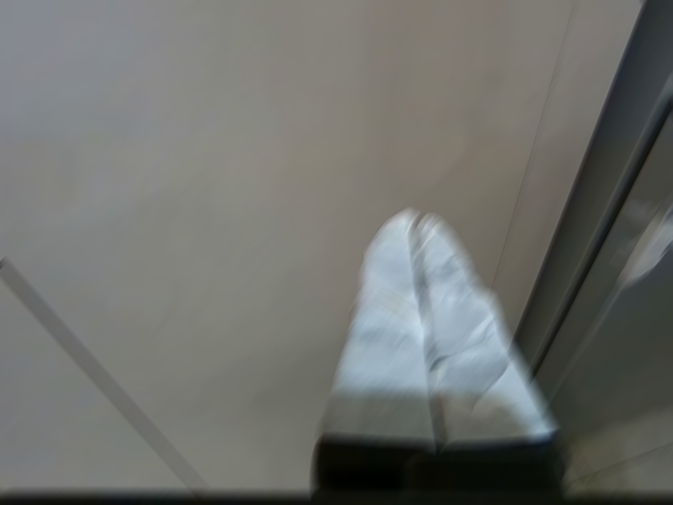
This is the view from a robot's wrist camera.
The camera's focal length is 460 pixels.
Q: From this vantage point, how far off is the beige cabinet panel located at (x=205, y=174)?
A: The distance between the camera and the beige cabinet panel located at (x=205, y=174) comes out to 0.329 m.
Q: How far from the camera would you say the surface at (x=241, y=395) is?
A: The surface at (x=241, y=395) is at a depth of 0.556 m.
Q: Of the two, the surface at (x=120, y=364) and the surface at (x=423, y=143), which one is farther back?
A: Checking the surface at (x=120, y=364) against the surface at (x=423, y=143), the farther from the camera turns out to be the surface at (x=120, y=364).
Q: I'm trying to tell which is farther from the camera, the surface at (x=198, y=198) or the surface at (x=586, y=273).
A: Between the surface at (x=198, y=198) and the surface at (x=586, y=273), the one lying at greater depth is the surface at (x=586, y=273).
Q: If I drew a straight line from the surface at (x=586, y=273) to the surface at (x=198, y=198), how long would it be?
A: As the crow flies, the surface at (x=586, y=273) to the surface at (x=198, y=198) is 0.451 m.
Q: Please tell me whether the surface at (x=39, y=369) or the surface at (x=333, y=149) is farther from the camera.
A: Comparing how far the surface at (x=39, y=369) and the surface at (x=333, y=149) are from the camera, the farther is the surface at (x=39, y=369).
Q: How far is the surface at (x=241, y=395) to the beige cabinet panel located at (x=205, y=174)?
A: The beige cabinet panel located at (x=205, y=174) lies at a distance from the surface at (x=241, y=395) of about 0.321 m.
